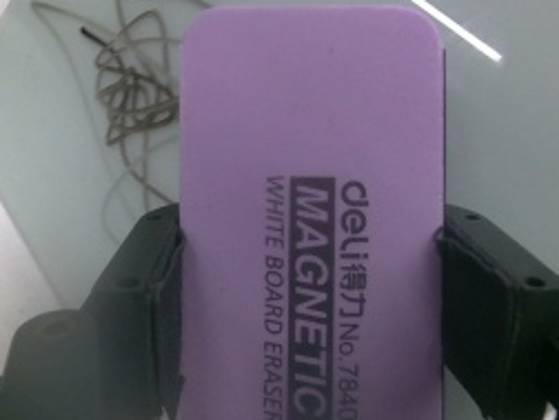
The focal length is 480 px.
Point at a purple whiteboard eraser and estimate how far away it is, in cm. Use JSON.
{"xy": [311, 207], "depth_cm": 7.8}
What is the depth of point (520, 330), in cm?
6.4
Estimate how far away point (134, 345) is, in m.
0.067
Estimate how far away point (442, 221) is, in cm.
7.8
